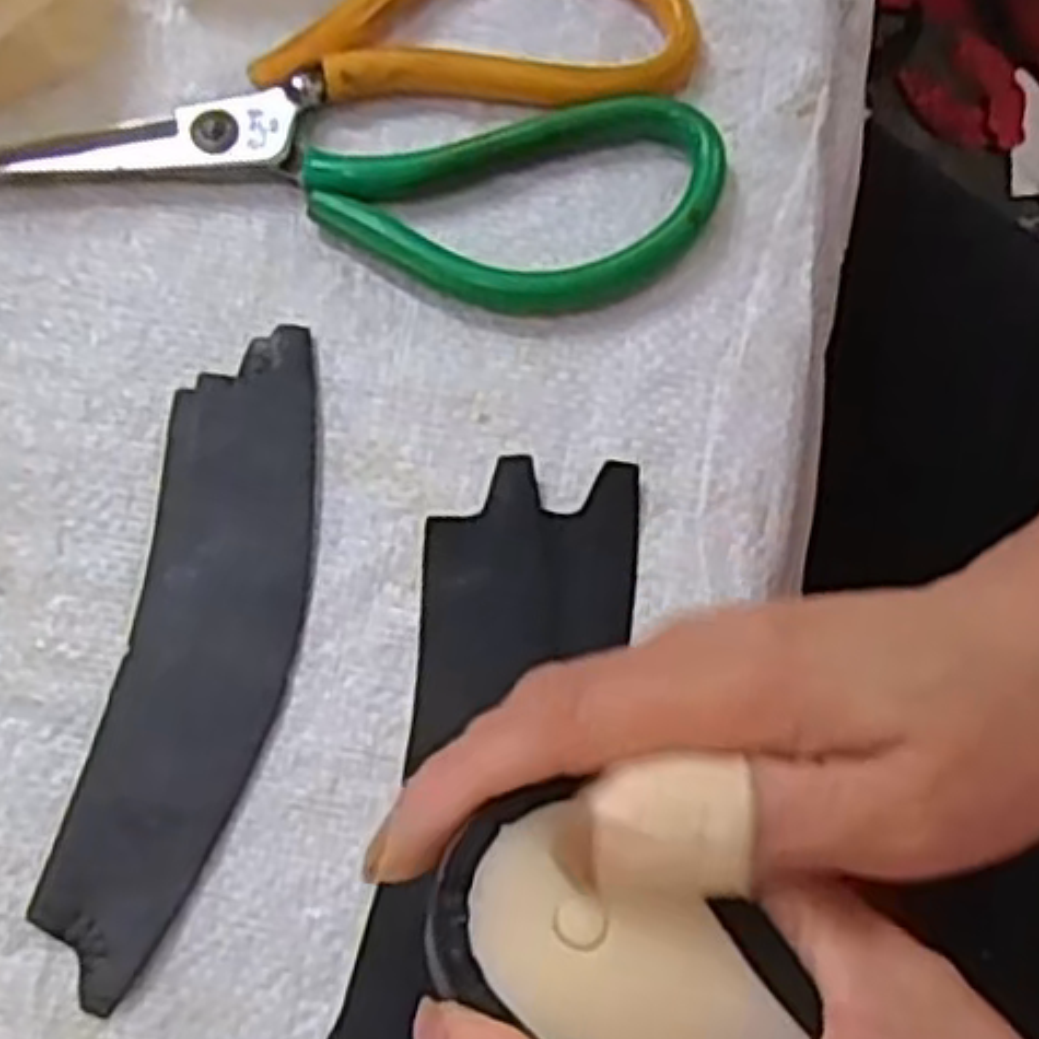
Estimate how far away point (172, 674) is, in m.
0.294
